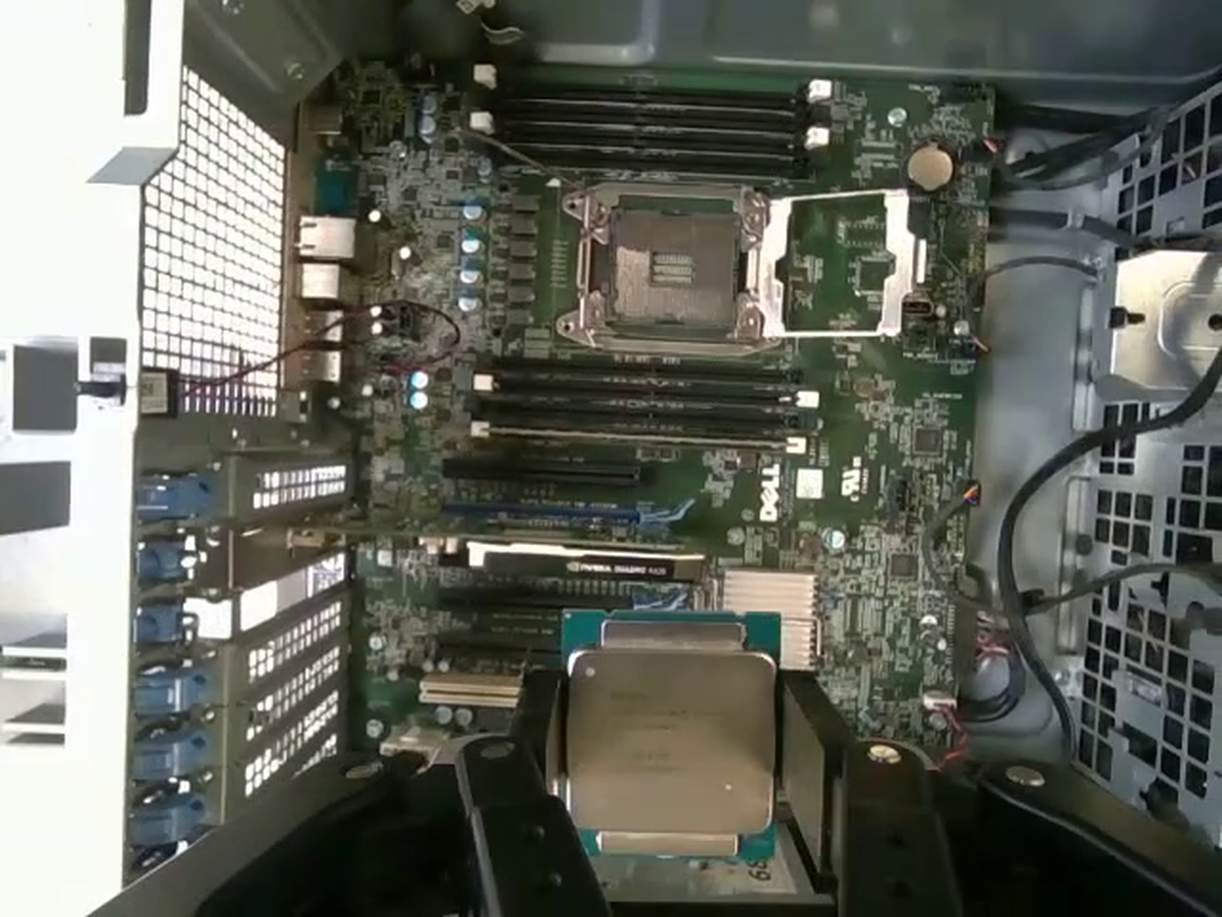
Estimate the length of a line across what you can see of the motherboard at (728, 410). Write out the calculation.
Actual span ≈ 29.1 cm
Opposite edges: (347, 403), (973, 416)
Span in pixels = √((973 - 347)² + (416 - 403)²) = 626 px
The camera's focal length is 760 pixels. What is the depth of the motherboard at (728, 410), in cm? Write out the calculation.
Distance from the camera = focal length · actual span / span in pixels = 760 · 29.1 / 626 = 35.3 cm
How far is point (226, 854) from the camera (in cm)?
8.3
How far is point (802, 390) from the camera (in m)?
0.333
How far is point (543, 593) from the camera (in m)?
0.352
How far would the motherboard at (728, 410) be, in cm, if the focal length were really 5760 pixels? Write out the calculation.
Distance from the camera = focal length · actual span / span in pixels = 5760 · 29.1 / 626 = 267.8 cm
